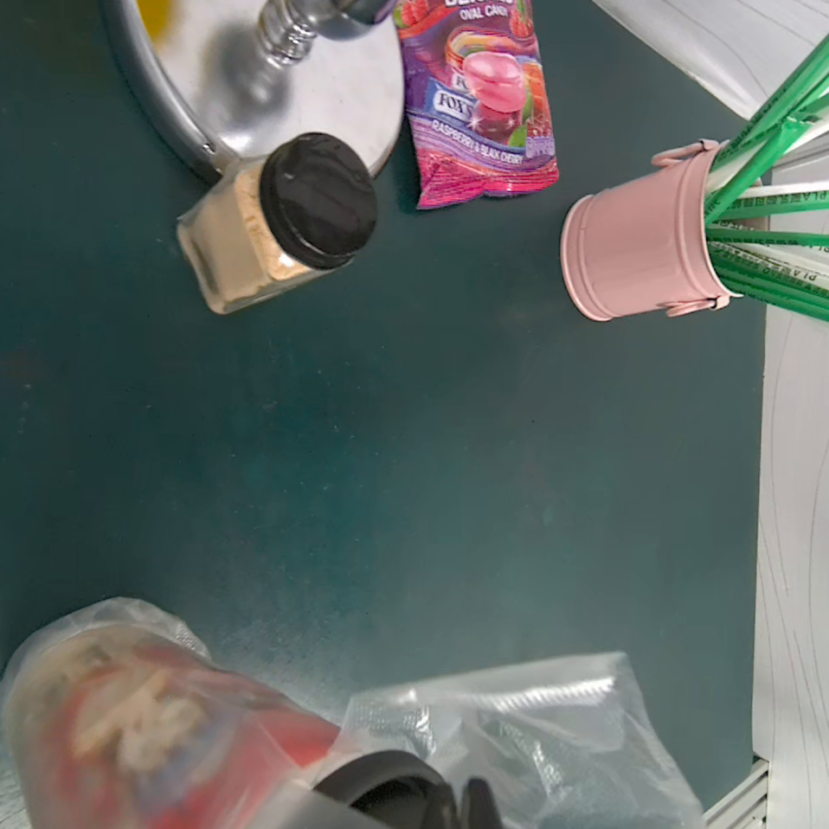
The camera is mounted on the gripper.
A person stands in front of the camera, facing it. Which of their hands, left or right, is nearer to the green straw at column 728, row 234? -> Left
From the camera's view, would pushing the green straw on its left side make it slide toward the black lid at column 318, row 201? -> No
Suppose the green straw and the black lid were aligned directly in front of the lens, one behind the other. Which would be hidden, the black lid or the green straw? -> The green straw
